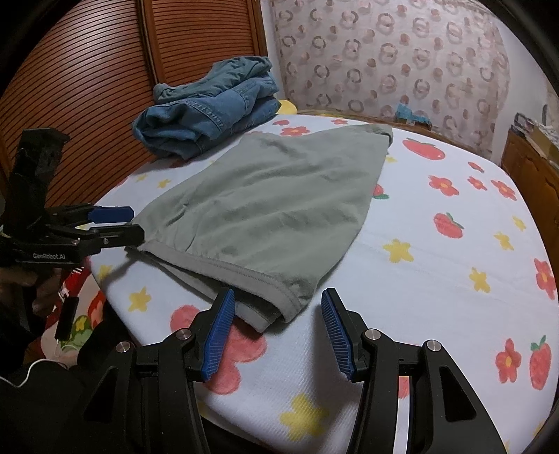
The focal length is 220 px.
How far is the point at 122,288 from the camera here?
15.4cm

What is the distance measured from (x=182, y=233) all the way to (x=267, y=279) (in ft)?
0.34

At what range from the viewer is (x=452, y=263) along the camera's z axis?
0.444ft

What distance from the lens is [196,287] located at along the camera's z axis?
150mm

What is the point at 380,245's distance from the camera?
0.522 ft

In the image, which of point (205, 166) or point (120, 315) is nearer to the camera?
point (120, 315)

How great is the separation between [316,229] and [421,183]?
15.0 centimetres

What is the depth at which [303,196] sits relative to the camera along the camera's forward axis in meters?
0.20

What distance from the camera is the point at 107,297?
152mm

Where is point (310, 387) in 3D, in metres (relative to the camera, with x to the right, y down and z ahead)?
(0.017, 0.080, 0.099)

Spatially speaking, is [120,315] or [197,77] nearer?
[120,315]

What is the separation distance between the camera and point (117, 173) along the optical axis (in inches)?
25.89

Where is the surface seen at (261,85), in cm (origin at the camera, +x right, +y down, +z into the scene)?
(-3.3, -28.9, 34.1)

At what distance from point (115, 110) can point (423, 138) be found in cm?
95.2

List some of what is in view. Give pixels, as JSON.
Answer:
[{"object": "white cable", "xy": [29, 369]}]

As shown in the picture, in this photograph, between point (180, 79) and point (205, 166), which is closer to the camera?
point (205, 166)

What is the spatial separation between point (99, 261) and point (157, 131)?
0.23 metres

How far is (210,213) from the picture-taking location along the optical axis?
7.66 inches
